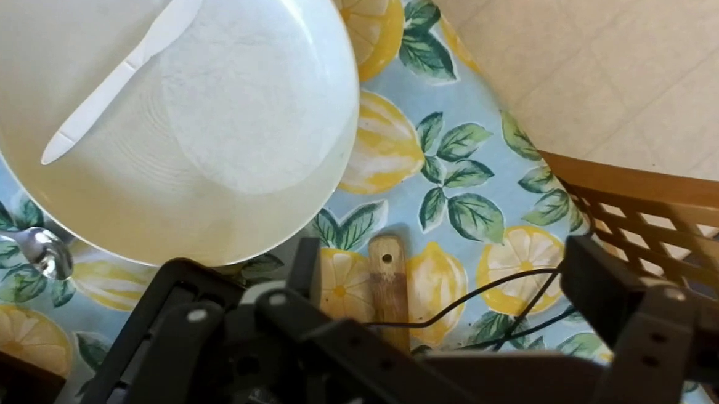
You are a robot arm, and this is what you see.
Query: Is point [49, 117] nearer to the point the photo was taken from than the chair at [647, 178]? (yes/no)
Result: Yes
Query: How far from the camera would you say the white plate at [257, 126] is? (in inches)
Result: Approximately 11.7 inches
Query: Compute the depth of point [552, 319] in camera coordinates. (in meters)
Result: Approximately 0.366 meters
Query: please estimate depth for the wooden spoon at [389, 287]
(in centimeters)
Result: Approximately 33.9 centimeters
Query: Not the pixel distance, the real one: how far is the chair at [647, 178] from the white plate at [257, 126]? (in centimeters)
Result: Approximately 39.3 centimeters
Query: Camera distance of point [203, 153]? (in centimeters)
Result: Approximately 30.0 centimeters
